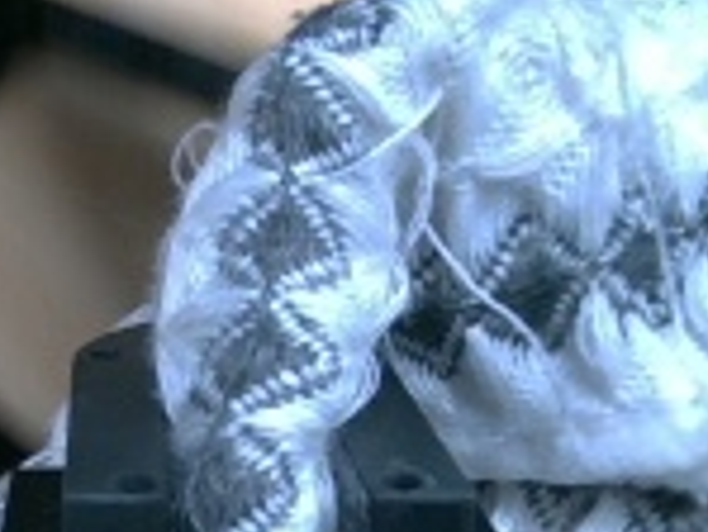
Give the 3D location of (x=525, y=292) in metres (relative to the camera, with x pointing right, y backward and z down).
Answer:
(0.015, -0.102, 0.003)

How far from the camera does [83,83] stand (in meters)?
0.340

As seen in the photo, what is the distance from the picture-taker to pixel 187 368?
86mm

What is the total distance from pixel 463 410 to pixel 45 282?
18.2cm

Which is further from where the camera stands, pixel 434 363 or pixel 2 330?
pixel 2 330

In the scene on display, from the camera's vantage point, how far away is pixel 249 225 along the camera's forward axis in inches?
3.51

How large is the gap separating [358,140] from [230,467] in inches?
1.25

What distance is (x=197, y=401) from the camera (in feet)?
0.276

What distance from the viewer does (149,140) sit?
0.330 m

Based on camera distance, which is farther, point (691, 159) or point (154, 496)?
point (691, 159)

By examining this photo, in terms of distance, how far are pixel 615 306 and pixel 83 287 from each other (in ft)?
0.633

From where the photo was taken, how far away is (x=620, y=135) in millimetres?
103

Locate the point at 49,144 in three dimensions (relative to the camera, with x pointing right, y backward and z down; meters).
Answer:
(-0.093, -0.308, -0.037)

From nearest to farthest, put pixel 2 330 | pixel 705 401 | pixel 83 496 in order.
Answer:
pixel 83 496 < pixel 705 401 < pixel 2 330

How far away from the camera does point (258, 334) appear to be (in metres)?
0.085

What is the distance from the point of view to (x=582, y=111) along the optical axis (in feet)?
0.338

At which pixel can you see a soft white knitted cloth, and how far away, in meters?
[610, 296], 0.102 meters
